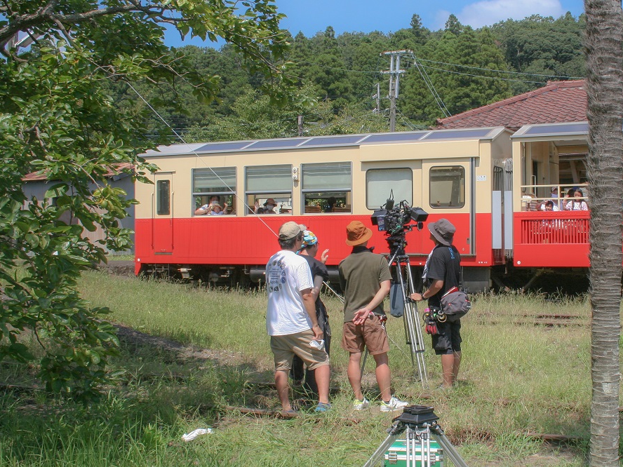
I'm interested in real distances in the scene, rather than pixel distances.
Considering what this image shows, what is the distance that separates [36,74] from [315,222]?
8818 millimetres

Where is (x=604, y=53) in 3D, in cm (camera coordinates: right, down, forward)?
(171, -105, 411)

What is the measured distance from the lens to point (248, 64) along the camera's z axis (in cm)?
720

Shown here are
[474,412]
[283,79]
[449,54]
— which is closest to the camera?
[474,412]

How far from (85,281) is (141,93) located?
26.8 feet

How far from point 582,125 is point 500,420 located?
9.00 meters

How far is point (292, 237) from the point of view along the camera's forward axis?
6186 millimetres

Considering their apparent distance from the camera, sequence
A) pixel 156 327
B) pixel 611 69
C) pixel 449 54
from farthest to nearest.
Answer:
1. pixel 449 54
2. pixel 156 327
3. pixel 611 69

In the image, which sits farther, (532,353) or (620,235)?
(532,353)

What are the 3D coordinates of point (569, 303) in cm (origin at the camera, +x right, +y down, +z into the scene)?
(438, 120, 1199)

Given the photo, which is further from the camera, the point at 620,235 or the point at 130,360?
the point at 130,360

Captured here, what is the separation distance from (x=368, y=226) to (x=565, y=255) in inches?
139

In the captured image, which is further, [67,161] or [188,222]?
[188,222]

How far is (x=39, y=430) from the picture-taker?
5.41 metres

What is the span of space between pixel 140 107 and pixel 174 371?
2.95 metres

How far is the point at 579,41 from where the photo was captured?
171 inches

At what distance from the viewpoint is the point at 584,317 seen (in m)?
10.8

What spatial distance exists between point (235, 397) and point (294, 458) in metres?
1.99

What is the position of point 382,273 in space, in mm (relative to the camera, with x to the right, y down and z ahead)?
(637, 361, 6296)

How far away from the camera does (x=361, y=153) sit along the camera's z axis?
43.9 ft

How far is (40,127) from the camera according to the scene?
470 centimetres

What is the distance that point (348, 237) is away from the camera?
6.50 metres

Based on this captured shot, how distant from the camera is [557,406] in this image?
6110 mm
